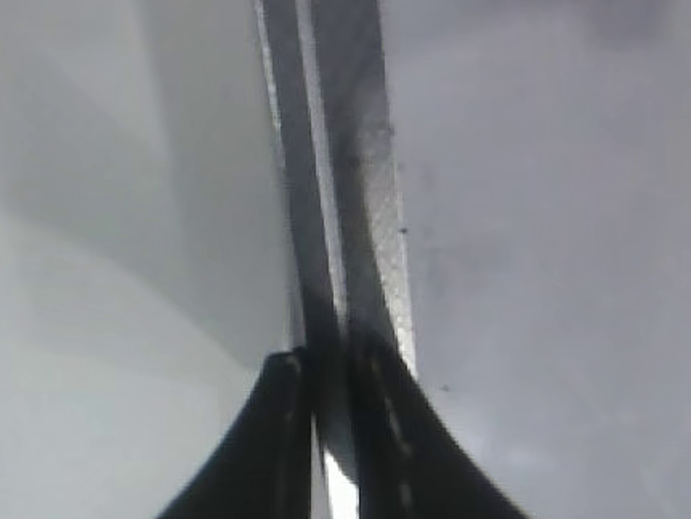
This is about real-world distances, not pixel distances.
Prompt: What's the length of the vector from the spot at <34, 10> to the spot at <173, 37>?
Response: Looks like 2.0 cm.

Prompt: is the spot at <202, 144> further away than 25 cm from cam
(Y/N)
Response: N

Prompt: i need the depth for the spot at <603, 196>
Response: About 13.5 cm.

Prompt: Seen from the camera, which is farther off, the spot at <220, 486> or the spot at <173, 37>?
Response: Probably the spot at <173, 37>.

